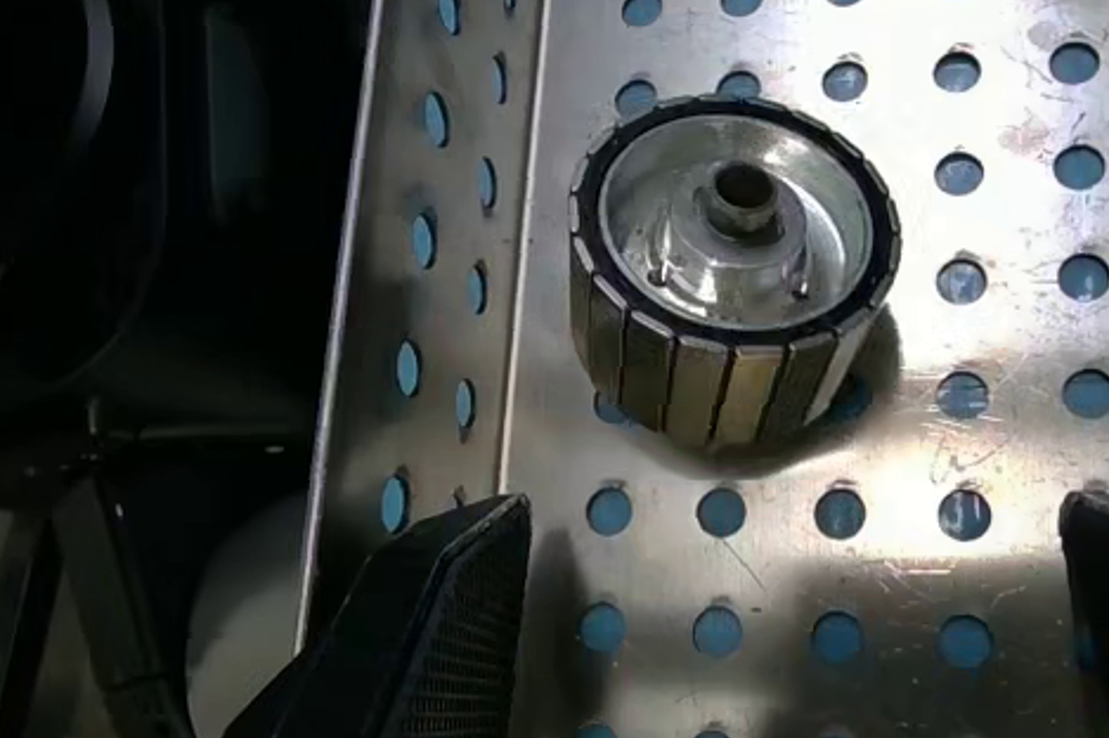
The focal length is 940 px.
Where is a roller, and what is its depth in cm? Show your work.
Pixel: (734, 263)
Endpoints: (633, 417), (799, 114)
Size in the image = sqrt((799 - 633)**2 + (417 - 114)**2) = 345 px
Actual size ~ 4.1 cm
Depth = focal length * actual size / size in the image = 940 * 4.1 / 345 = 11.2 cm
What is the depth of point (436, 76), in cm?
11.1
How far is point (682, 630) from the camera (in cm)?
11.2
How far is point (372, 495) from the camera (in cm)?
9.6
